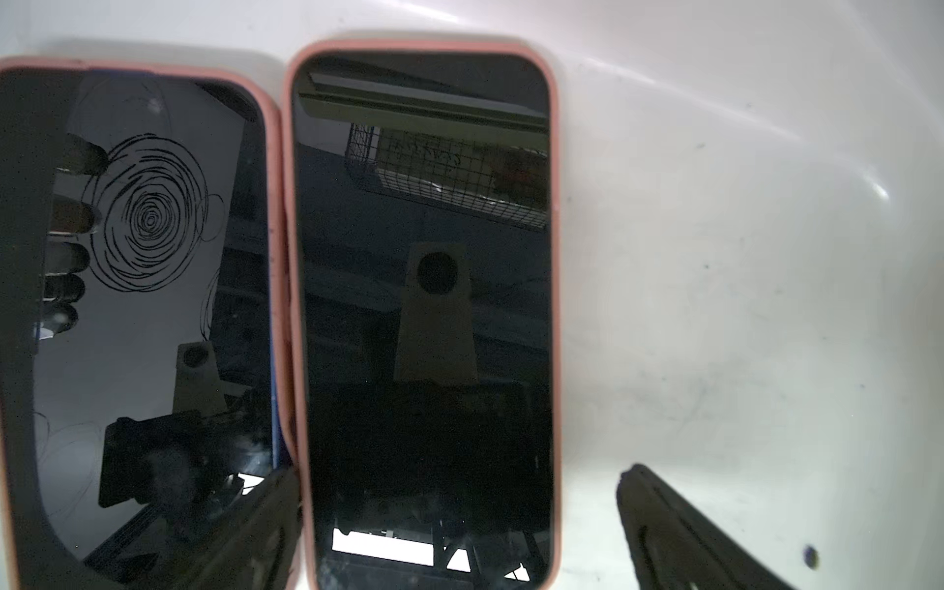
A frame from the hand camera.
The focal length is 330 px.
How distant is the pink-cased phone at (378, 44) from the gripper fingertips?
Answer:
119 mm
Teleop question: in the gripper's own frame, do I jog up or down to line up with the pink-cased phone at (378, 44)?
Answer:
up
